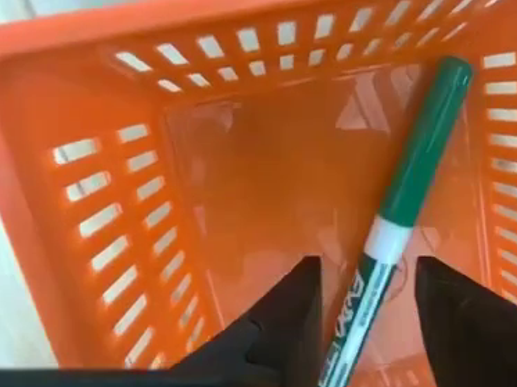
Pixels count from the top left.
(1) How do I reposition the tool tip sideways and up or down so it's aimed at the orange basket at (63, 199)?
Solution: 6cm to the left and 3cm up
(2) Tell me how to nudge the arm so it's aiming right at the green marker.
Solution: 1cm to the right and 0cm up
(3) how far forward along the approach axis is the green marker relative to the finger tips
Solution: 2cm
